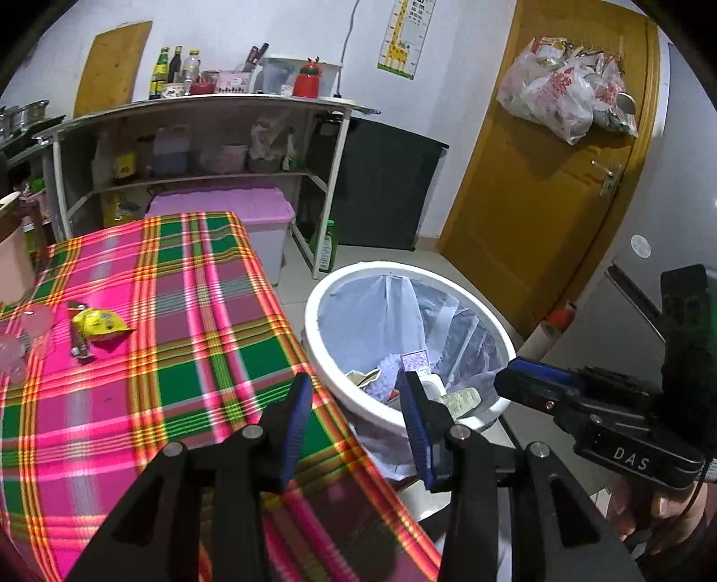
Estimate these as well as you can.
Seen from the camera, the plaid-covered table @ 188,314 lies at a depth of 22.9 centimeters.
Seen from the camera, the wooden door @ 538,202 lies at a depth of 100.8 centimeters.
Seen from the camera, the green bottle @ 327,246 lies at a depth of 111.5 centimeters.
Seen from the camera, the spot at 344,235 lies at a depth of 140.0 centimeters.
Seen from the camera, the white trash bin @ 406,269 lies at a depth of 36.9 centimeters.
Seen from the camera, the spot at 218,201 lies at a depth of 84.9 centimeters.
